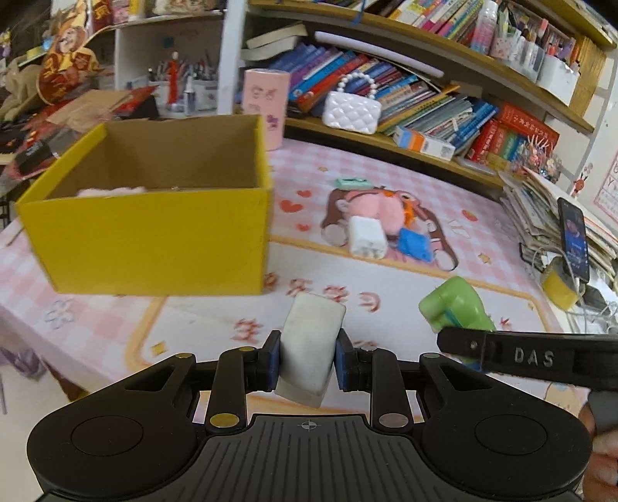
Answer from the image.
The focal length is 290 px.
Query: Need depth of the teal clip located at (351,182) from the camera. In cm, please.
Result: 46.4 centimeters
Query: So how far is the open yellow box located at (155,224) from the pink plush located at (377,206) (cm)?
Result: 27.2 centimeters
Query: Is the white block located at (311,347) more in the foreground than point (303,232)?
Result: Yes
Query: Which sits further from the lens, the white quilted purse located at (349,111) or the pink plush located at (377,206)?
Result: The white quilted purse
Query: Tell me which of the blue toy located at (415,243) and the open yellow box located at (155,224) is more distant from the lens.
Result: The blue toy
